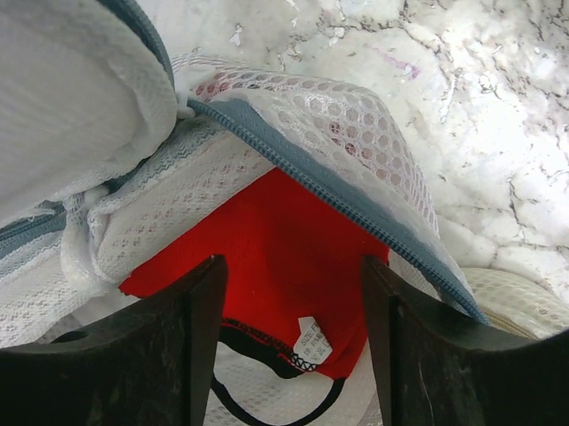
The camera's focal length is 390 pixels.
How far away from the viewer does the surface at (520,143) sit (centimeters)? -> Estimated at 16.8cm.
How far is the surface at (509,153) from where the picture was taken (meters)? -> It's 0.171m away.
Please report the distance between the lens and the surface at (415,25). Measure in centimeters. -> The surface at (415,25) sits about 15.3cm away.
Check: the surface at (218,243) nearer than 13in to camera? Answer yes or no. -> Yes
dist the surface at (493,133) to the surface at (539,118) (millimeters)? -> Approximately 20mm.
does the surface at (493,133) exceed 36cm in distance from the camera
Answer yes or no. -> No
